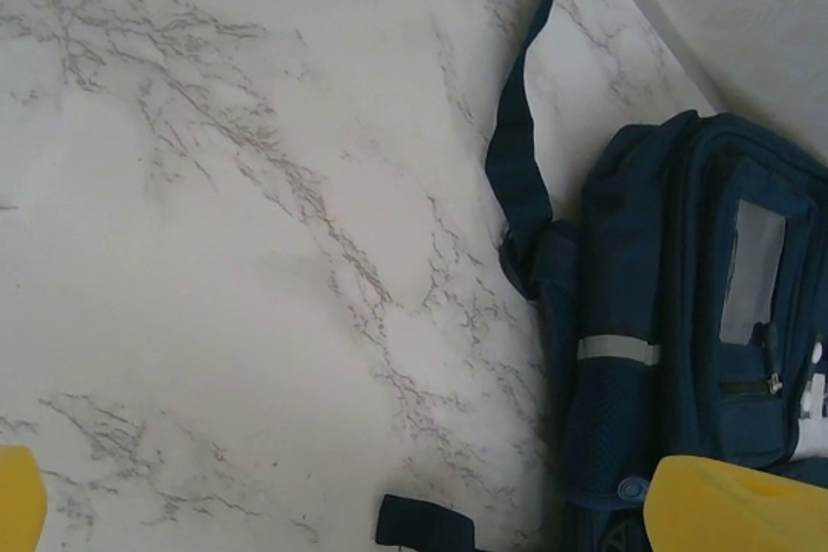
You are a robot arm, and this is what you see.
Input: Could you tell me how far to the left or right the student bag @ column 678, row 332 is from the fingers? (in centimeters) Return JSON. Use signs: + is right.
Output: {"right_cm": 16.2}
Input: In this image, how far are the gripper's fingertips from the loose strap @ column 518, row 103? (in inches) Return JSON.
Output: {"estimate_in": 9.8}
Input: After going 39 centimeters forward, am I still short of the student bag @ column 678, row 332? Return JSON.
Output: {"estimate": false}
